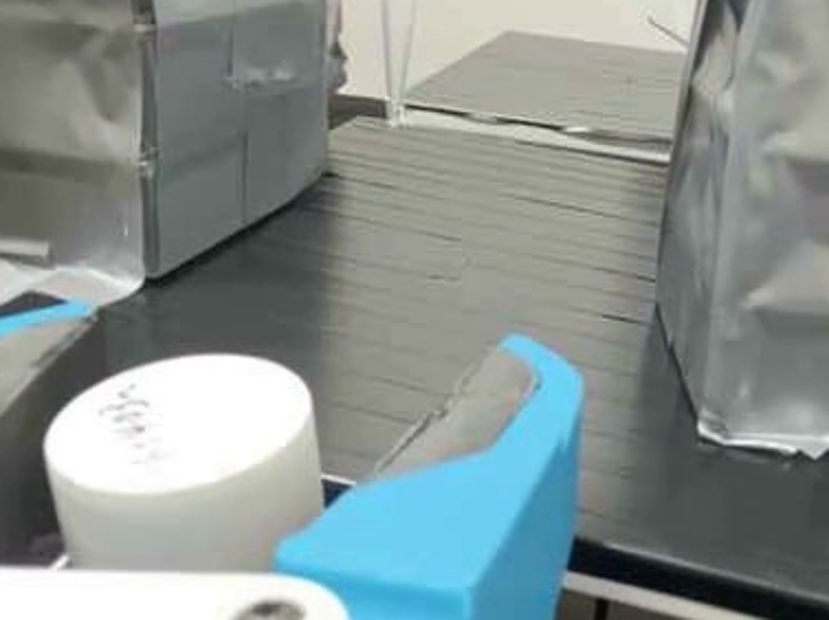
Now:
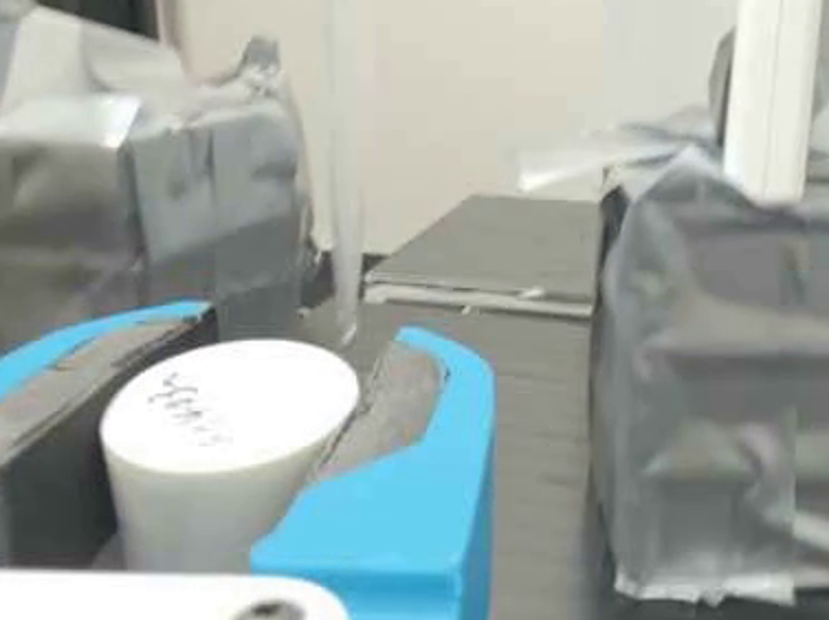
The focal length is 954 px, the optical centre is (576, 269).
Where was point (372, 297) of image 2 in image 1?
[404, 123]
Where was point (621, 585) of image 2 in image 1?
[704, 430]
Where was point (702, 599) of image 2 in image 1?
[800, 450]
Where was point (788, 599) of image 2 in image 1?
out of view
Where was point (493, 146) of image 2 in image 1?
out of view
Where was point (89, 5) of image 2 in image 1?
out of view
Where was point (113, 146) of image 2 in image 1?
out of view
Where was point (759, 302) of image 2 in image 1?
out of view
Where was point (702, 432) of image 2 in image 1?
[821, 259]
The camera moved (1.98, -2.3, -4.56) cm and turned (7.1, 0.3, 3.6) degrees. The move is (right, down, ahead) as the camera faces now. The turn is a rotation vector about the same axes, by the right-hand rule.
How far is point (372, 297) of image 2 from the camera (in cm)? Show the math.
Match in image 1: (404, 123)
Lens distortion: small
Corrected for the turn = (404, 123) rotated by (-7.1, -0.3, -3.6) degrees = (396, 253)
Disparity in y = 253 - 297 = -44 px
Pixels from centre = 253 - 269 = -16 px
Depth = (focal length × move down - pixels from centre × move ahead) / disparity = (954 × (-2.3) - (-16) × (-4.56)) / (-44) = (-2194.2 - 72.96) / (-44) = -2267.16 / (-44) = 51.5 cm
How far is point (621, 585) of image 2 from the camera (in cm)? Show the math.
Match in image 1: (704, 430)
Lens distortion: small
Corrected for the turn = (704, 430) rotated by (-7.1, -0.3, -3.6) degrees = (716, 546)
Disparity in x = 716 - 621 = 95 px
Pixels from centre = 716 - 576 = 140 px
Depth = (focal length × move right - pixels from centre × move ahead) / disparity = (954 × 1.98 - 140 × (-4.56)) / 95 = (1888.92 - (-638.4)) / 95 = 2527.32 / 95 = 26.6 cm
